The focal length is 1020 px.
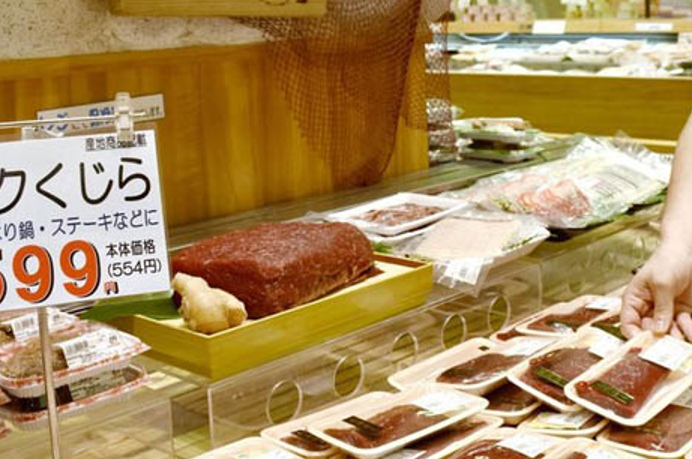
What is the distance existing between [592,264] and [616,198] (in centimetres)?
22

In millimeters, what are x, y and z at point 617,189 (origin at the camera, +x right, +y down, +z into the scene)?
(689, -100, 2543)

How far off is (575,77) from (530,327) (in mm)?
4128

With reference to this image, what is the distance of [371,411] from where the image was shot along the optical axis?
5.41ft

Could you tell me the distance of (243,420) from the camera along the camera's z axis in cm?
164

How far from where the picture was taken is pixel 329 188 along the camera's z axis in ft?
9.24

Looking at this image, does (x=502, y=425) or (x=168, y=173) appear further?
(x=168, y=173)

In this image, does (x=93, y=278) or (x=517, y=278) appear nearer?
(x=93, y=278)

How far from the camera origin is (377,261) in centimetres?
204

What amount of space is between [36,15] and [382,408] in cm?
110

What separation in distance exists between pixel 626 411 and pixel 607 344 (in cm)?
22

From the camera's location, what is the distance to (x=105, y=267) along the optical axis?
123cm

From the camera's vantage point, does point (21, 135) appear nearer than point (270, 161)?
Yes

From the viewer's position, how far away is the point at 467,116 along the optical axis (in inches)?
251

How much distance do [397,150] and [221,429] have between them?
1.54 metres

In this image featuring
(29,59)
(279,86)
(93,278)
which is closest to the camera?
(93,278)

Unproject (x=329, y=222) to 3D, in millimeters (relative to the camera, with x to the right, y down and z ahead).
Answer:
(-32, -14, 2031)

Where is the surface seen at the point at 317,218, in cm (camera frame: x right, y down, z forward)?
(-6, -3, 236)

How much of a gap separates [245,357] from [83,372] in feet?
0.85

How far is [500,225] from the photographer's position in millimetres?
2182

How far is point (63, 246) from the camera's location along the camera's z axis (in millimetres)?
1222

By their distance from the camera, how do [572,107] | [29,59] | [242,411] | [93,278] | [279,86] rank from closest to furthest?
[93,278] < [242,411] < [29,59] < [279,86] < [572,107]

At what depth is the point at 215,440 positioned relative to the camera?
1606 mm
